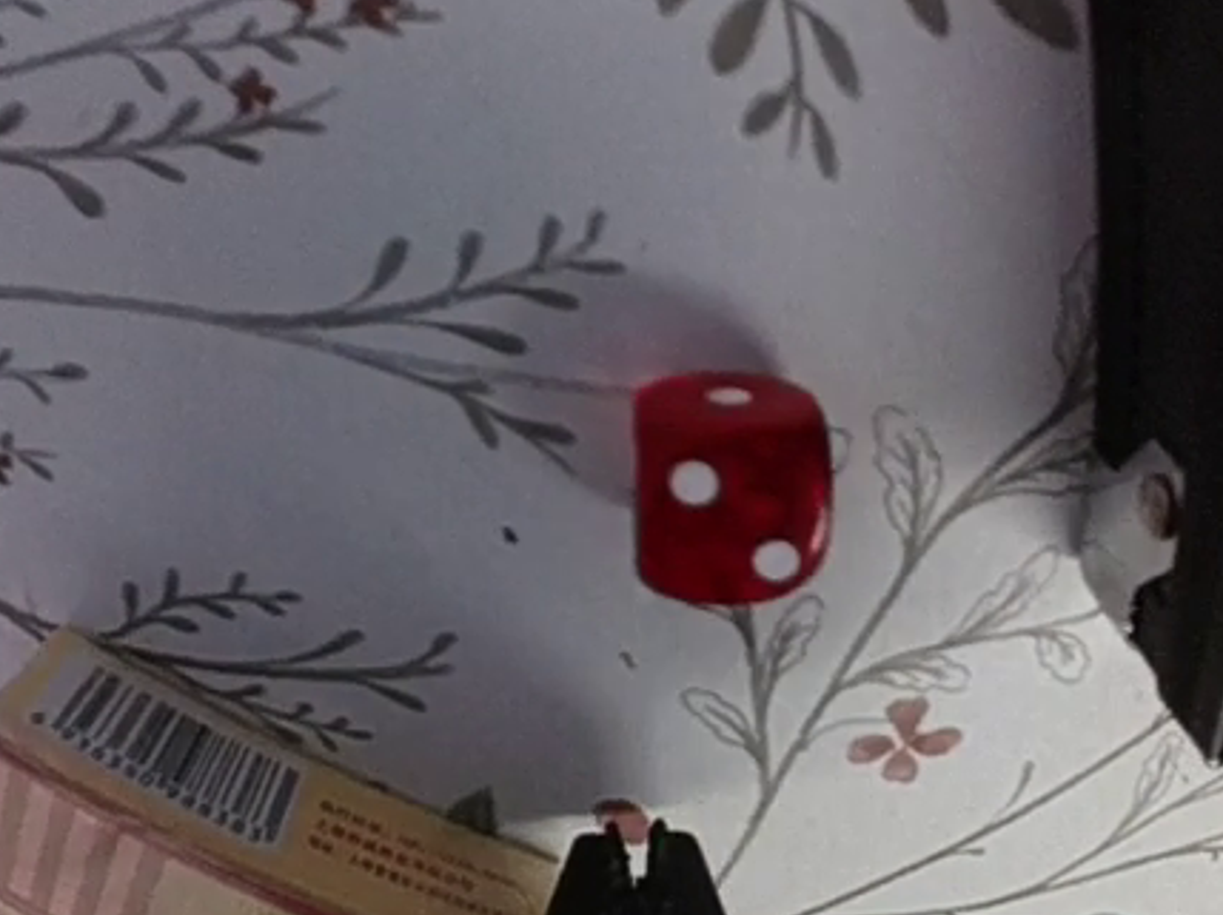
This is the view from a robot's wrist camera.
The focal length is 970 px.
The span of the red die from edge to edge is 0.6 in.
